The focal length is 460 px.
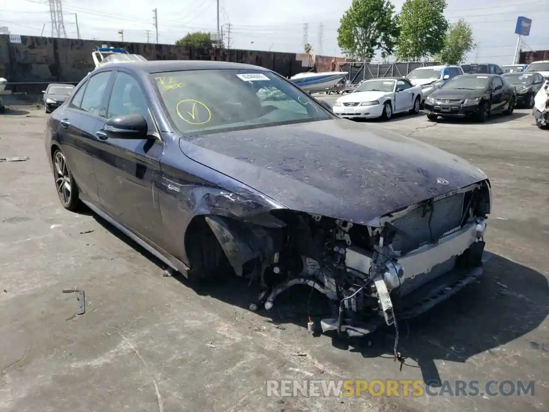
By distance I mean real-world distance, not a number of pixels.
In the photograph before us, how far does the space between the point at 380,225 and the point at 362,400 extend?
89cm

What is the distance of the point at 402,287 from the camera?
2.71m

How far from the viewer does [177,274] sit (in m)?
3.71

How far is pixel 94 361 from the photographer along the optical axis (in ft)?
8.71

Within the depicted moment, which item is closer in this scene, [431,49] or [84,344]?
[84,344]

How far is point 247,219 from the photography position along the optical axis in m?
2.63

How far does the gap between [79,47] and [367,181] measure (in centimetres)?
3005

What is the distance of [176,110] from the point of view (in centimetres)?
340

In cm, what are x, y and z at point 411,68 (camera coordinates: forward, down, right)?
(3278, -989, 986)

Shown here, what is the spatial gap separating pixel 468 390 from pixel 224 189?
1729mm

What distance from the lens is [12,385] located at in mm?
2457

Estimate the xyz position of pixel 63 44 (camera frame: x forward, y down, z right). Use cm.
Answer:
(2756, -974, -1274)

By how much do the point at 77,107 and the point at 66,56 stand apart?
26.5m

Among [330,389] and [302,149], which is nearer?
[330,389]

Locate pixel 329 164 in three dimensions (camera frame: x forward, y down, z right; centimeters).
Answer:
(279, -25, 34)

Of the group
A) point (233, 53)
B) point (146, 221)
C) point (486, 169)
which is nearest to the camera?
point (146, 221)

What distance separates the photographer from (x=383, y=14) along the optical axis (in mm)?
51000

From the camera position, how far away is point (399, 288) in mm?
2533

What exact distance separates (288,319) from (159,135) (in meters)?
1.58

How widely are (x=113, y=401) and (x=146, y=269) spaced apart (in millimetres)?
1590

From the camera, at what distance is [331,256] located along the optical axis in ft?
8.63

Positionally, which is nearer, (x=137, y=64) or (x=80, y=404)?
(x=80, y=404)

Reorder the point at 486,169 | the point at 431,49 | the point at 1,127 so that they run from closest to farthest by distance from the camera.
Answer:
the point at 486,169 < the point at 1,127 < the point at 431,49
